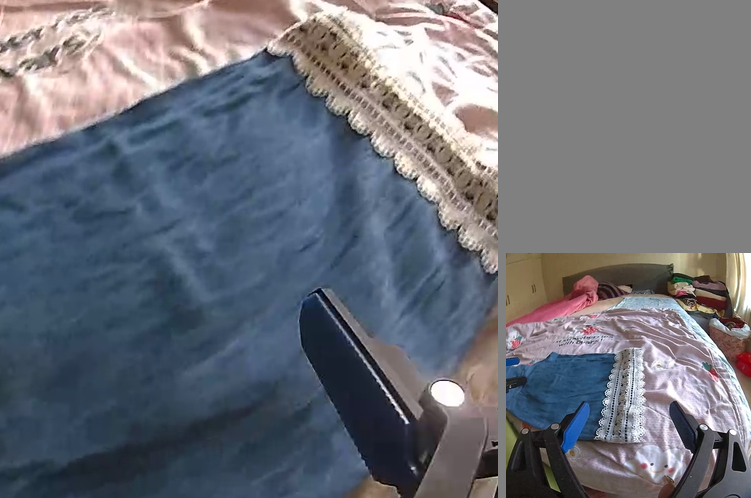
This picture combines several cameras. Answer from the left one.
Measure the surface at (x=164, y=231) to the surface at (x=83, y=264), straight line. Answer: 4.0cm
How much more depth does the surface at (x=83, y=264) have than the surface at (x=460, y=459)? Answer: 12.6cm
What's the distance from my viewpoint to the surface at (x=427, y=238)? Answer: 23.8cm
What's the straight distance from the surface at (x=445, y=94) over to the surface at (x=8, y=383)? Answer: 32.9cm
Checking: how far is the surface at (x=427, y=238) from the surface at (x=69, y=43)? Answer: 27.2cm
